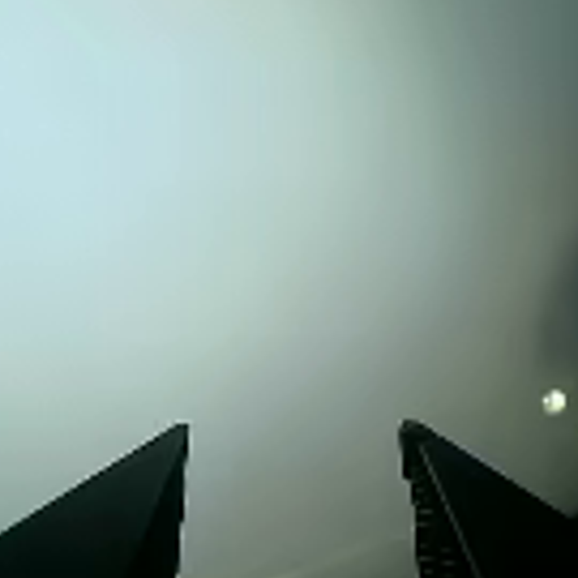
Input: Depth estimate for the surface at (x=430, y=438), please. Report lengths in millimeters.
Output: 158 mm
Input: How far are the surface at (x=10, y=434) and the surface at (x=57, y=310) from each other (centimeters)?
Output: 4 cm
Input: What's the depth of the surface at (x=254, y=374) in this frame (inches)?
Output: 13 in
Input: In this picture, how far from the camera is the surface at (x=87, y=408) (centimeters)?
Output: 31 cm
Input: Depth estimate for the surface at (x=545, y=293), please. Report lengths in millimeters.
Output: 350 mm
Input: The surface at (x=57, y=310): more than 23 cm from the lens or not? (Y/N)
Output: Y
